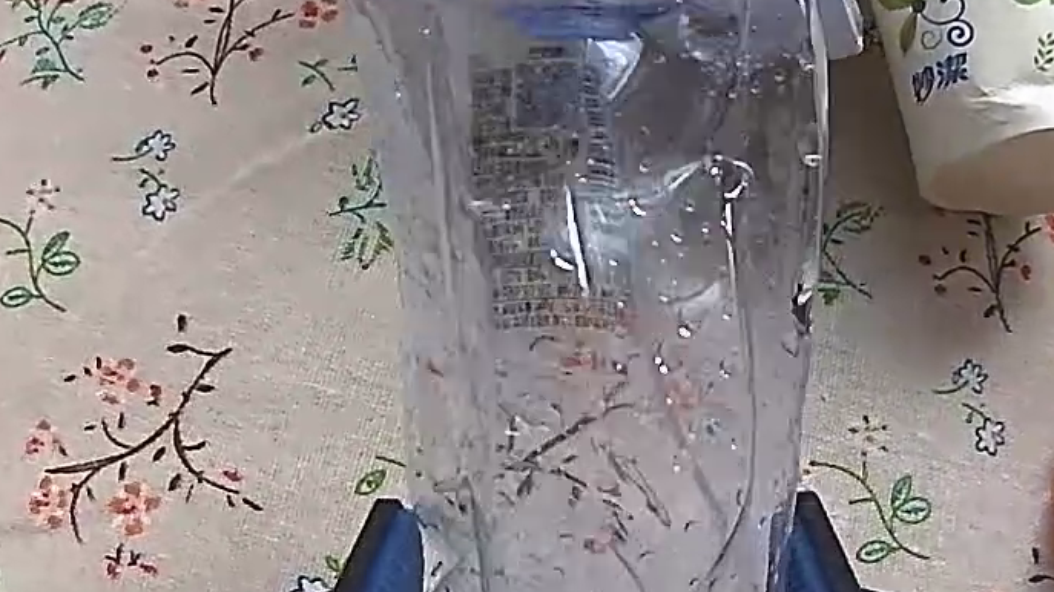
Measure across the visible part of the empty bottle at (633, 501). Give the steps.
Physical size: about 4.7 cm
Opposite edges: (416, 513), (797, 493)
Size in pixels = sqrt((797 - 416)^2 + (513 - 493)^2) = 382 px
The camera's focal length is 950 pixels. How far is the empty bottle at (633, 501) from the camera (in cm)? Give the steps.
Depth = focal length * physical size / size in pixels = 950 * 4.7 / 382 = 11.7 cm
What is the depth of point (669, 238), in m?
0.110
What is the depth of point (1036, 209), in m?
0.214
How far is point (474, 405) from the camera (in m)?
0.110
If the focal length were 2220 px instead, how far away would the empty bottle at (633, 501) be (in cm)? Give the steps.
Depth = focal length * physical size / size in pixels = 2220 * 4.7 / 382 = 27.3 cm
